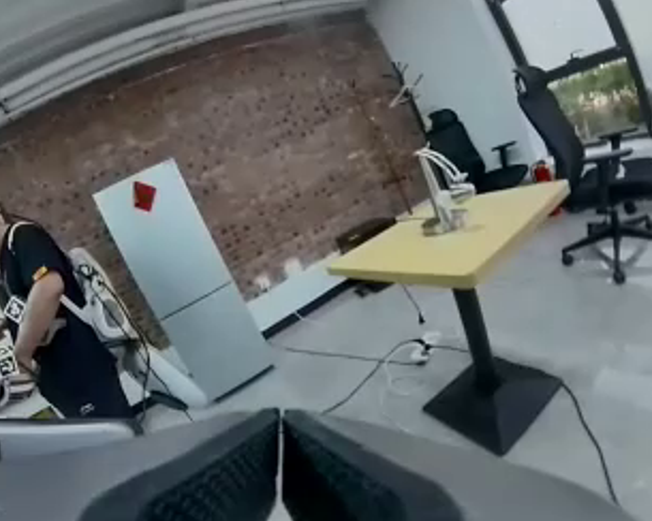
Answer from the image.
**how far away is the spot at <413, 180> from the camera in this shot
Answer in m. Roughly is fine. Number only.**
3.30

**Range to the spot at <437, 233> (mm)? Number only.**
952

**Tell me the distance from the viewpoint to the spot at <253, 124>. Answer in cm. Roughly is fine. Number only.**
252

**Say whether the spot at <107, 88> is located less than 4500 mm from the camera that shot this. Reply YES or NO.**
YES

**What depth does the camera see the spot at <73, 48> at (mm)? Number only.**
1784

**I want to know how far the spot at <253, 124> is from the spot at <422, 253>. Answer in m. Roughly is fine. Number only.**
2.17

